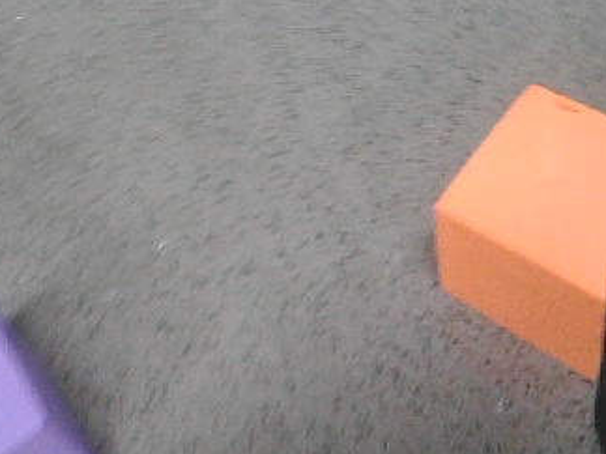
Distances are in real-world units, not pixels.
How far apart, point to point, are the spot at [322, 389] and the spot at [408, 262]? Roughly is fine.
2 in

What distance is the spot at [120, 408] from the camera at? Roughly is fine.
13 in

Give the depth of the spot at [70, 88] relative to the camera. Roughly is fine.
17 in

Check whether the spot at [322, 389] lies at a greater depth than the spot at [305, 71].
no

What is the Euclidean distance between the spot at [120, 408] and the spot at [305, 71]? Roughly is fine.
7 in

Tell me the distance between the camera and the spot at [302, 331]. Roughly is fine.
14 in

